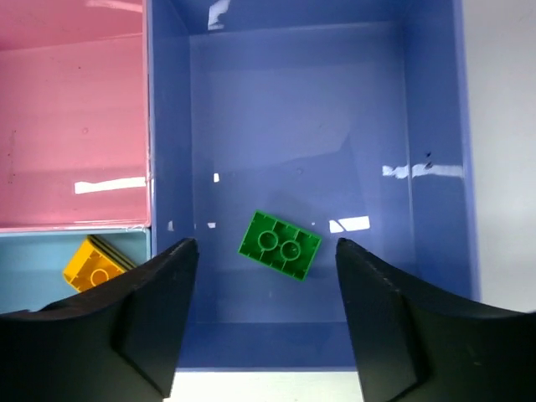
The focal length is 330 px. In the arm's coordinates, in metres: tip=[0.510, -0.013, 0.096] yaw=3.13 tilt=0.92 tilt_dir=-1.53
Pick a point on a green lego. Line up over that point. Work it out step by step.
Green lego: at (278, 244)
Where the gripper would land: (274, 237)
Gap right in the picture ≈ 0.002 m
Gap up in the picture ≈ -0.005 m
Picture right, in the arm's axes = (cos(yaw), sin(yaw)) = (cos(3.13), sin(3.13)) = (-1.000, 0.012)
Picture up, in the arm's axes = (-sin(yaw), cos(yaw)) = (-0.012, -1.000)
Move = gap right × picture right + gap up × picture up = 0.002 × (-1.000, 0.012) + (-0.005) × (-0.012, -1.000) = (-0.002, 0.005) m
Goal = tip + move = (0.510, -0.013) + (-0.002, 0.005) = (0.508, -0.008) m
Length of the move = √((-0.002)² + 0.005²) = 0.005 m
Lined up to begin with (within 0.02 m)? 0.005 < 0.02, so yes
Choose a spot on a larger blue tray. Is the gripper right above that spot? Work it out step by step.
Larger blue tray: at (315, 113)
Where the gripper would land: (274, 237)
Gap right in the picture ≈ 0.029 m
Gap up in the picture ≈ 0.088 m
Picture right, in the arm's axes = (cos(yaw), sin(yaw)) = (cos(3.13), sin(3.13)) = (-1.000, 0.012)
Picture up, in the arm's axes = (-sin(yaw), cos(yaw)) = (-0.012, -1.000)
Move = gap right × picture right + gap up × picture up = 0.029 × (-1.000, 0.012) + 0.088 × (-0.012, -1.000) = (-0.030, -0.088) m
Goal = tip + move = (0.510, -0.013) + (-0.030, -0.088) = (0.480, -0.101) m
Length of the move = √((-0.030)² + (-0.088)²) = 0.093 m
Lined up (within 0.02 m)? 0.093 ≥ 0.02, so no
